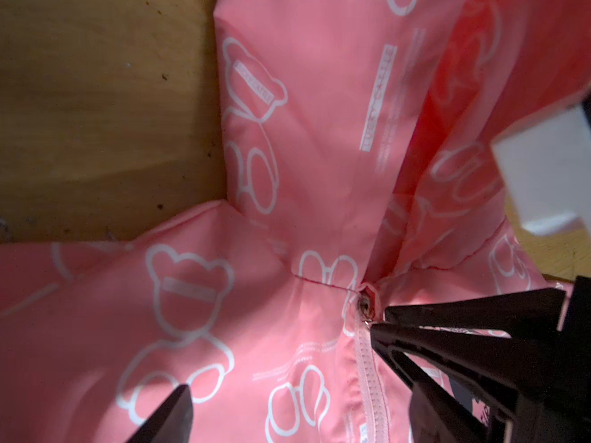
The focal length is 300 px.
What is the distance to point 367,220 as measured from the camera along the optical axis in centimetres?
14.7

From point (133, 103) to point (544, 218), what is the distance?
136 mm

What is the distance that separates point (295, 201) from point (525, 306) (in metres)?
0.110

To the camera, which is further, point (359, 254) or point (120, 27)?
point (359, 254)

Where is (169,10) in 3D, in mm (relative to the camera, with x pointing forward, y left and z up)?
(122, 52, 81)

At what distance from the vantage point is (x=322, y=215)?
5.67 inches

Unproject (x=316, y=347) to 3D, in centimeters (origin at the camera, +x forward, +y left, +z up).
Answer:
(15.8, -1.1, -6.3)

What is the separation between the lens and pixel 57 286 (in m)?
0.100

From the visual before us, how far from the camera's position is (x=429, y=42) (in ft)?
0.414

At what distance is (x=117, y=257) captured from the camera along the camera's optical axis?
0.109 meters

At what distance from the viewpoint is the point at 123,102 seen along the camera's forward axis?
112mm

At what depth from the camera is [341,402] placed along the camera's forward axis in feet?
0.546

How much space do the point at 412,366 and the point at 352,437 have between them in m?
0.056

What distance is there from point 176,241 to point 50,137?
53 mm

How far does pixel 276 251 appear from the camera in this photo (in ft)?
0.480

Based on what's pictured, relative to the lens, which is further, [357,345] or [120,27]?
[357,345]

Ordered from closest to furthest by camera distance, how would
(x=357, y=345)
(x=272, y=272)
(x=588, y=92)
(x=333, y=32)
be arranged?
(x=588, y=92)
(x=333, y=32)
(x=272, y=272)
(x=357, y=345)

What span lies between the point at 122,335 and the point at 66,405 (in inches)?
0.92

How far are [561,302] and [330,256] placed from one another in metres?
0.098

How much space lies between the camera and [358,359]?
6.78 inches

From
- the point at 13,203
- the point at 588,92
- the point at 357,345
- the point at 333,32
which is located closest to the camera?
the point at 588,92

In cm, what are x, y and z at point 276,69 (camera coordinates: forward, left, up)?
(12.6, 0.8, 6.0)

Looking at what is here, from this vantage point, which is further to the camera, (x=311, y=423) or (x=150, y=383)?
(x=311, y=423)
